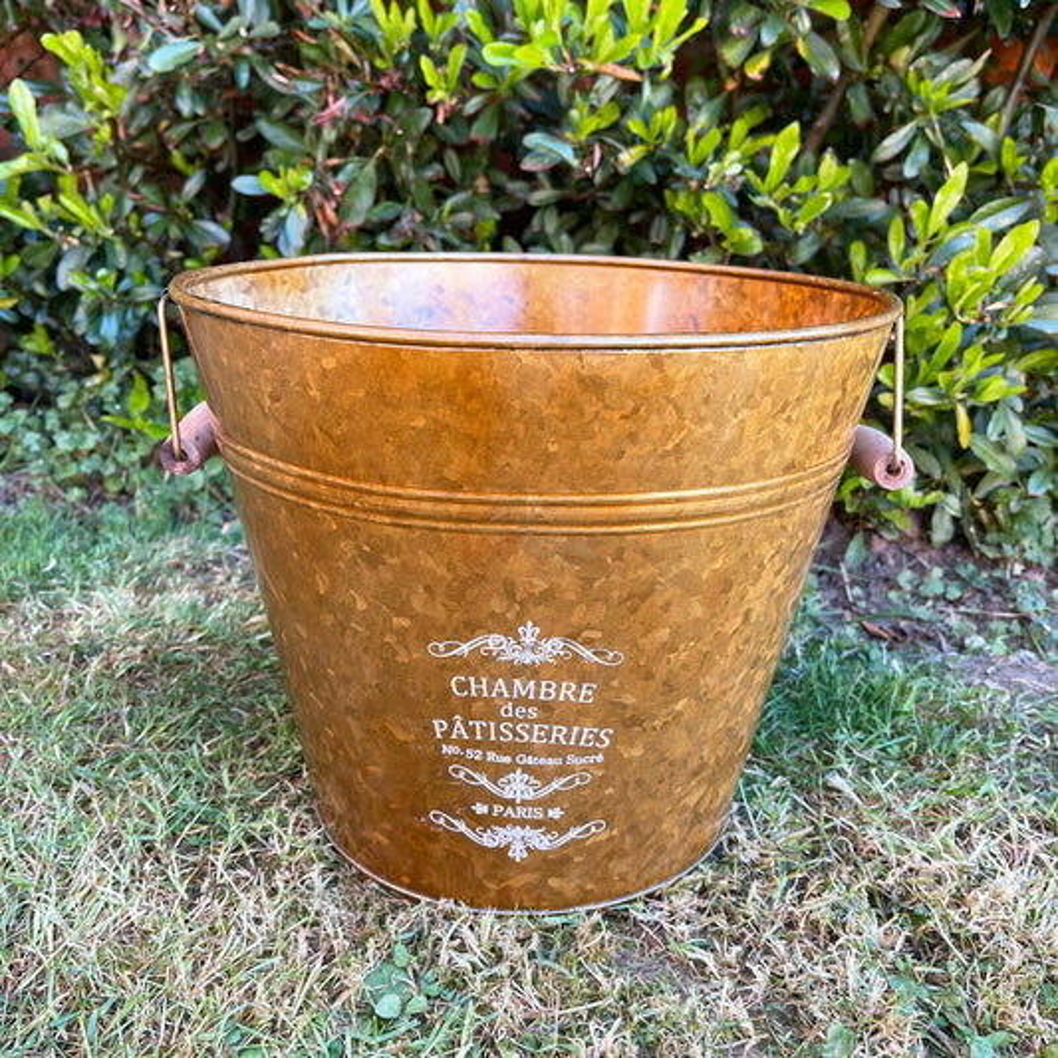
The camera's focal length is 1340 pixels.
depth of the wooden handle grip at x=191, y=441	56 cm
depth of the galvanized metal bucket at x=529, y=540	50 cm
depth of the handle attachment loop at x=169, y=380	55 cm
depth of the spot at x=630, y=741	55 cm
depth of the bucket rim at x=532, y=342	46 cm
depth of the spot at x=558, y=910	60 cm
